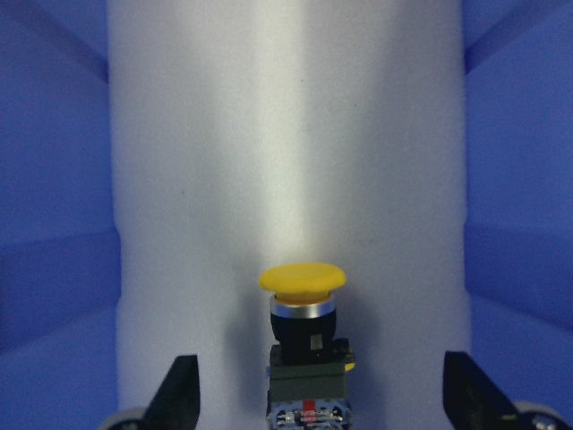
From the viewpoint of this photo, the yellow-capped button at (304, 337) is 0.174m away.
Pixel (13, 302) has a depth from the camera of 0.132m.
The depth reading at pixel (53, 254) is 0.153m.
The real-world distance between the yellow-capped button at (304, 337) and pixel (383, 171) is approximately 0.089m.
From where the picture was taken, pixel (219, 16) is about 0.205m away.
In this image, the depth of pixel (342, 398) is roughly 0.174m.
